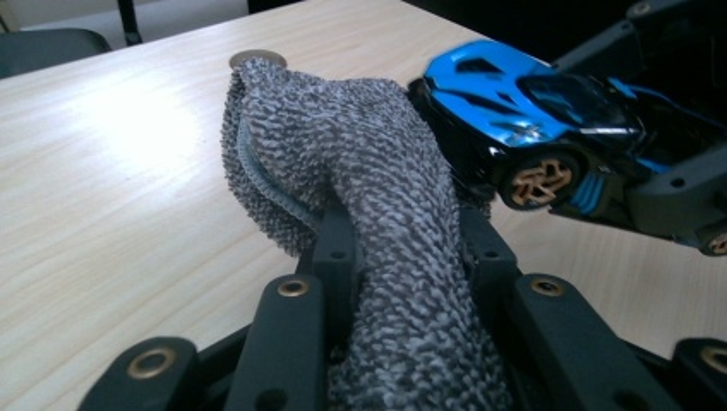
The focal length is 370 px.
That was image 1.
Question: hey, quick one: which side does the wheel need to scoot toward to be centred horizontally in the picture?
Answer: Left

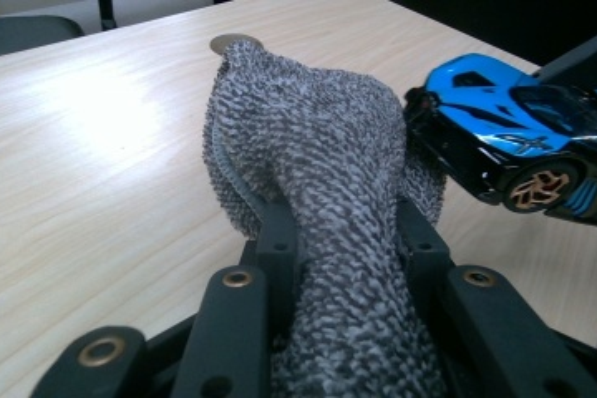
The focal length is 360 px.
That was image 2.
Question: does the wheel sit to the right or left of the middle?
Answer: Right

